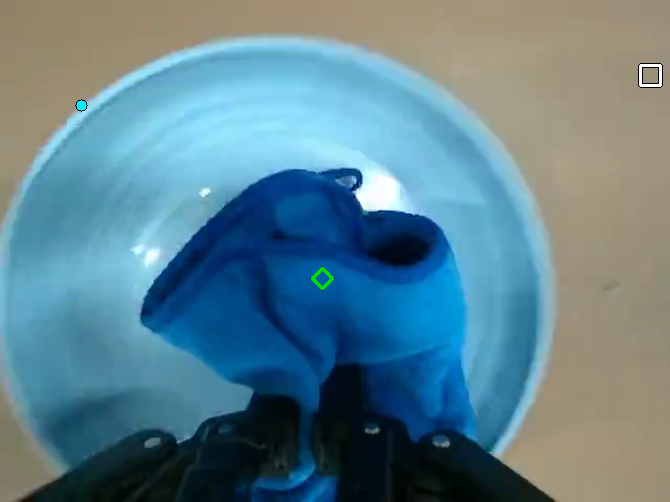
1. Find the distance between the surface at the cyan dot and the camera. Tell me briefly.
Maybe 6.0 inches.
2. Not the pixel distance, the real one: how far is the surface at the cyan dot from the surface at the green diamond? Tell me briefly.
approx 4.5 inches
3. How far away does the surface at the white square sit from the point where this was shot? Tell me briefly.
Estimated at 6.4 inches.
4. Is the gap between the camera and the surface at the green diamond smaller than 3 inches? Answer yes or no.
No
